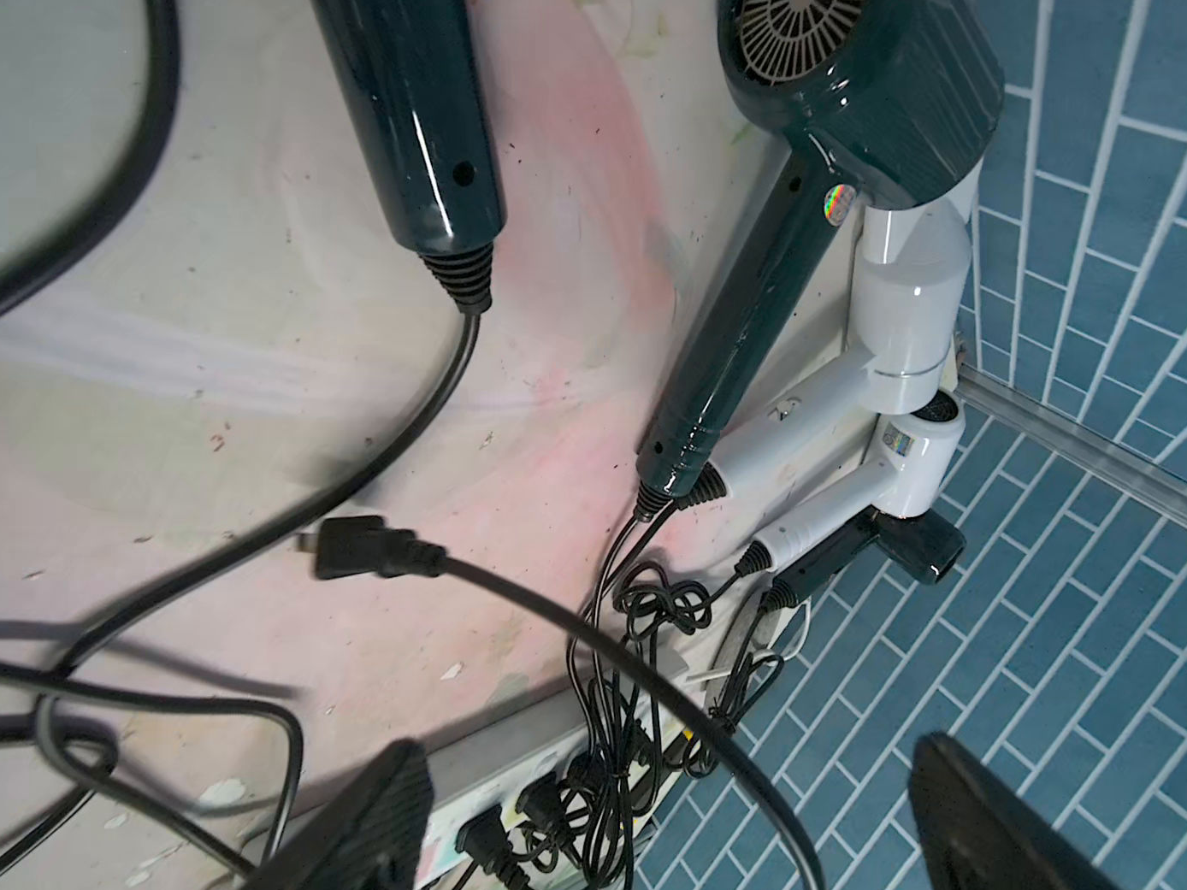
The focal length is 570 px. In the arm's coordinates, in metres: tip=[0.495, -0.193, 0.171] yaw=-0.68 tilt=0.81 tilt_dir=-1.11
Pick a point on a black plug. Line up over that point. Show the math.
Black plug: at (359, 547)
Where the gripper would land: (327, 329)
Offset right in the image ≈ -0.023 m (as if seen from straight overhead; perspective puts the point's pixel right of the landing spot)
Offset up in the image ≈ -0.065 m
Image right, in the arm's axes = (cos(yaw), sin(yaw)) = (cos(-0.68), sin(-0.68)) = (0.778, -0.629)
Image up, in the arm's axes = (-sin(yaw), cos(yaw)) = (0.629, 0.778)
Move = offset right × image right + offset up × image up = -0.023 × (0.778, -0.629) + (-0.065) × (0.629, 0.778) = (-0.059, -0.036) m
Target = tip + move = (0.495, -0.193) + (-0.059, -0.036) = (0.436, -0.229) m
Distance to move = √((-0.059)² + (-0.036)²) = 0.069 m
Lined up to begin with (within 0.02 m)? 0.069 ≥ 0.02, so no
